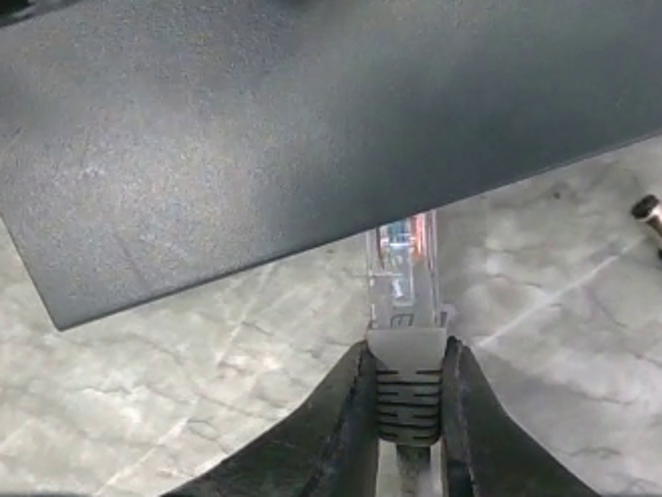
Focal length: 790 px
camera-to-surface at (15, 306) minus camera-to-surface at (170, 178)? (in centimeters) Roughly is fine. Answer in a sentence. From the viewpoint, the surface at (15, 306) is farther than the surface at (170, 178) by approximately 3 cm.
How far is the surface at (123, 172) from me, looking through this camera? (in centimeters) Roughly is fine. Answer in a sentence. The surface at (123, 172) lies at roughly 12 cm from the camera.
The surface at (658, 117) — depth? (in centimeters) Roughly is fine. Answer in a sentence. From where the picture was taken, the surface at (658, 117) is about 11 cm away.
Where along the depth axis is the surface at (341, 9), counting from the camera? (in centimeters) Roughly is fine. Answer in a sentence. Relative to the camera, the surface at (341, 9) sits at a depth of 11 cm.
